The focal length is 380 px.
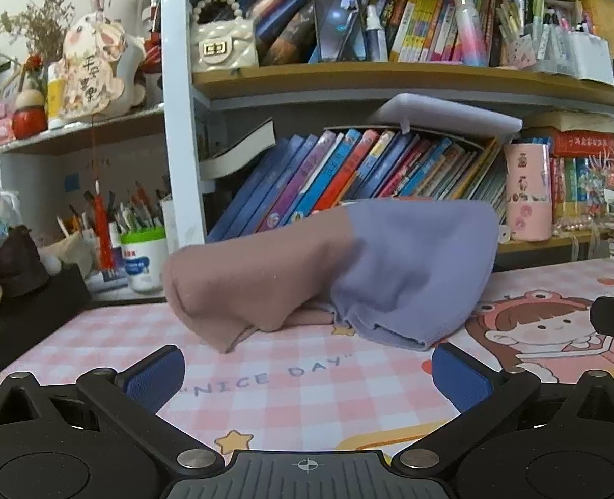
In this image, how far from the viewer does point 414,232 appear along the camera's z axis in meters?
0.440

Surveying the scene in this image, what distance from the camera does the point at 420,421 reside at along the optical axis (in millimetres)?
229

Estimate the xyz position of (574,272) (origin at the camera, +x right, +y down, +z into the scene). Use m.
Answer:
(0.425, 0.034, 0.498)

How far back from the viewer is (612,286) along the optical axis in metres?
0.409

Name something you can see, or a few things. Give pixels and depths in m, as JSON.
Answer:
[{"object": "black box", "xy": [3, 311], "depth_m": 0.381}, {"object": "bookshelf", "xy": [360, 179], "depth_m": 0.608}, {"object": "pink desk mat", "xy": [288, 378], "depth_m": 0.308}]

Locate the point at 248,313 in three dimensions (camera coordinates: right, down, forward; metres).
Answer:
(-0.062, 0.067, 0.393)

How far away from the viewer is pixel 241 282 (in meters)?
0.377

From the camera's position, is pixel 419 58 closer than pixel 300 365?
No

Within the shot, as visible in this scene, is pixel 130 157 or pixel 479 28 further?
pixel 130 157

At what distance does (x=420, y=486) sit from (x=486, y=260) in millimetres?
401

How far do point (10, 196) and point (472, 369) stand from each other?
644mm

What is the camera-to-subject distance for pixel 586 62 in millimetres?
495

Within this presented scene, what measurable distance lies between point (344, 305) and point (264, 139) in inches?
11.08

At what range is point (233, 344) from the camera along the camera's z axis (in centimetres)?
37.9

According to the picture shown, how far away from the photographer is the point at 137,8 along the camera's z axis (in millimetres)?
664

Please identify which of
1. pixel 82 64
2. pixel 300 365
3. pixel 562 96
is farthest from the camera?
pixel 562 96

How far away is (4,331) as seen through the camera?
0.348 metres

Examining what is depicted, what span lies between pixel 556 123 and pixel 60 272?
932 mm
